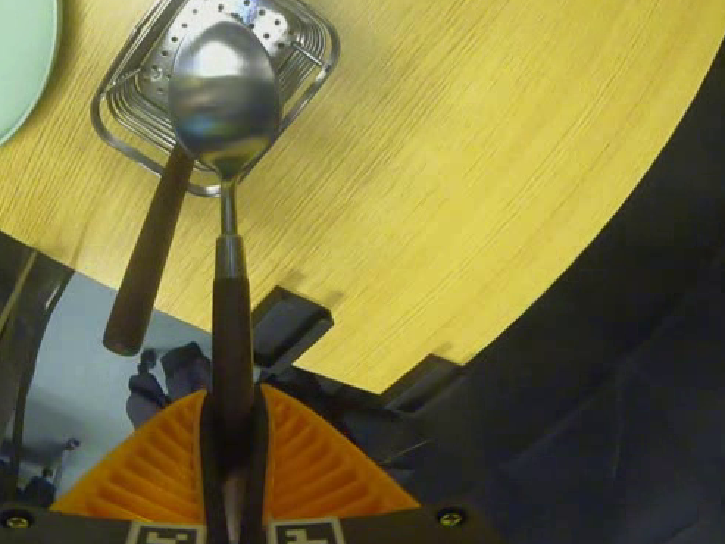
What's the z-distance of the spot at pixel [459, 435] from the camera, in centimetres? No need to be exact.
52 centimetres.
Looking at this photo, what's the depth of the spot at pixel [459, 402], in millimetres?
498 millimetres.
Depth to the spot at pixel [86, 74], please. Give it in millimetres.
235 millimetres.
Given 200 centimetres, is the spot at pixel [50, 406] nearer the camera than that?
Yes.
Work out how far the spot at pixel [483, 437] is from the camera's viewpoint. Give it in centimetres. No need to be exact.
53 centimetres.
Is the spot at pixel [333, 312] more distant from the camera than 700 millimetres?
No.
